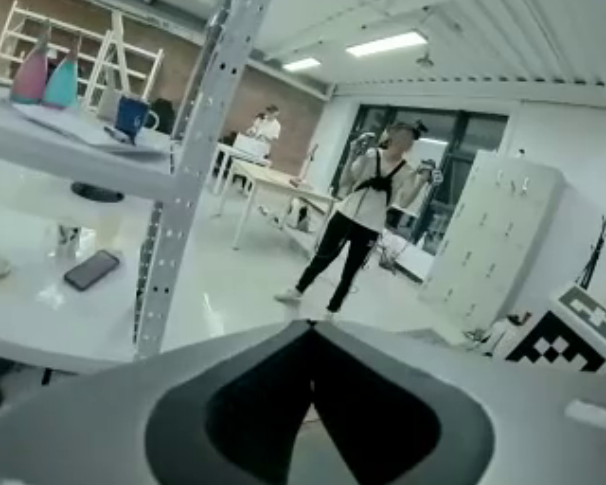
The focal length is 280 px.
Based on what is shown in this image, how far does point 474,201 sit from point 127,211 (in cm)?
361.4

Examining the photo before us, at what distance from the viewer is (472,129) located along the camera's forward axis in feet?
11.73

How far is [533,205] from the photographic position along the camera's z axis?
7.474ft

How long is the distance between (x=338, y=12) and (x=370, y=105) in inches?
82.68

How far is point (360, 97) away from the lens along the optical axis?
463.2 centimetres

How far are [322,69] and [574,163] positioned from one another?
4.46 m

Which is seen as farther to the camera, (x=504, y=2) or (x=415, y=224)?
(x=415, y=224)

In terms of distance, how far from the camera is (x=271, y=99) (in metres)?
4.83

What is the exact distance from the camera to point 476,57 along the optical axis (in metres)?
2.57

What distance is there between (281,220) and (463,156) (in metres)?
2.86

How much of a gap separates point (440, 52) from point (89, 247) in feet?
12.73

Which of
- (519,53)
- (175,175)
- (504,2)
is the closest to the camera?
(175,175)

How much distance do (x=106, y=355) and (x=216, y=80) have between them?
0.60 meters

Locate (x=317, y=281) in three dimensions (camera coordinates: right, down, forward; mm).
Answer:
(142, 396, 2930)

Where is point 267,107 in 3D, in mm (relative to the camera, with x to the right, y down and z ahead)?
(-662, -2450, 4807)

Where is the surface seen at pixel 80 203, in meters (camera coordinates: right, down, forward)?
(-2.104, -0.284, 2.328)

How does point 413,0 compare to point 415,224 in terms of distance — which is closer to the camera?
point 413,0

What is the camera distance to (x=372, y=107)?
4.62 metres

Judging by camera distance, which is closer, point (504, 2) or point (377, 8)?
point (504, 2)

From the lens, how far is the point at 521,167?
2.37 m

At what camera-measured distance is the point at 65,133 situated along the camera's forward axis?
381 mm

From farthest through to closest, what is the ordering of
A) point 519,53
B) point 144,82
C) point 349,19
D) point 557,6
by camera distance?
point 144,82, point 349,19, point 519,53, point 557,6

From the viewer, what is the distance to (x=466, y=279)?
2.81 metres
